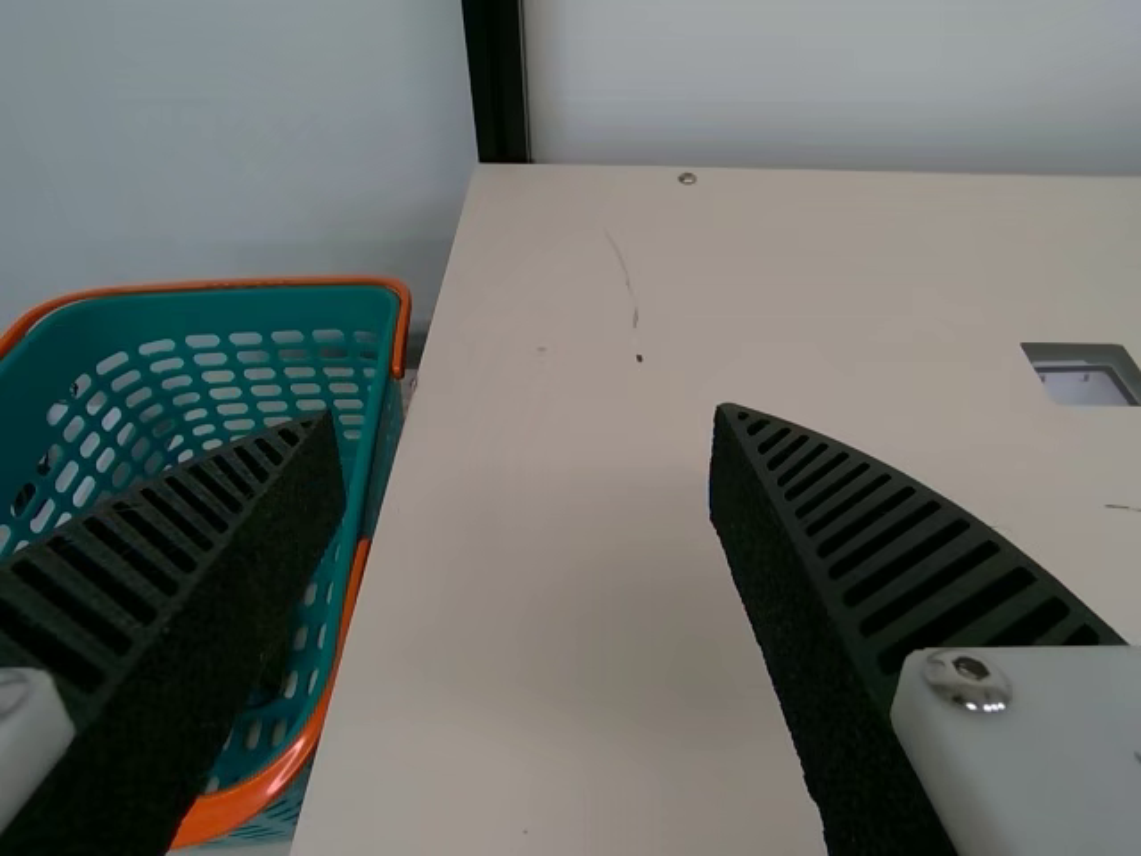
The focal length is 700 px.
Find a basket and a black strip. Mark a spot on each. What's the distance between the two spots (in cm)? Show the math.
Basket: at (125, 382), depth ≈ 55.5 cm
Black strip: at (512, 132), depth ≈ 54.9 cm
Offset in the image plane ≈ 36.9 cm
Depth offset = 55.5 − 54.9 = 0.6 cm
Distance = √(offset in the image plane² + depth offset²) = √(36.9² + 0.6²) = 36.9 cm
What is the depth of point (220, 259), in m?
0.693
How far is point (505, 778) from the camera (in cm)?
26.3
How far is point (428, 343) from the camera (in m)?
0.418
